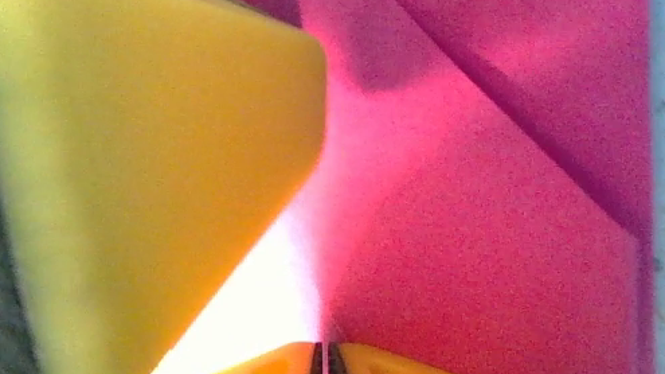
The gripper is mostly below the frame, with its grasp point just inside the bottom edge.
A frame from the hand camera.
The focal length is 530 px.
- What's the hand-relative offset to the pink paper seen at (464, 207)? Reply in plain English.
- 1.6cm to the right, 3.9cm up and 1.1cm back in the hand's frame.
